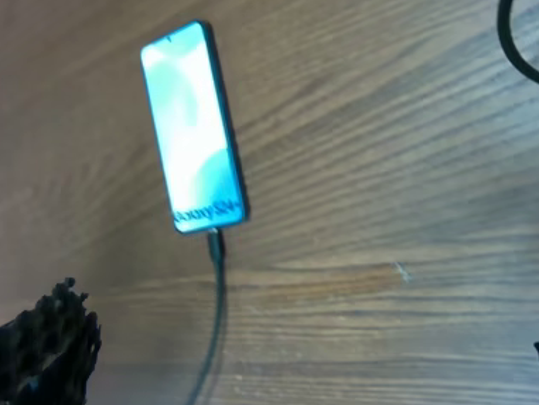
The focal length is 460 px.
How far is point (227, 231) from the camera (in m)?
0.359
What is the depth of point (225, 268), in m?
0.362
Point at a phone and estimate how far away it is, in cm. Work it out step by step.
Location: (198, 155)
Edge pixels: (173, 33), (213, 227)
Span in the image = √((213 − 173)² + (227 − 33)²) = 198 px
Actual span ≈ 15.6 cm
Depth = focal length × actual span / span in the image = 460 × 15.6 / 198 = 36.2 cm
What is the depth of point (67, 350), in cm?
8.2
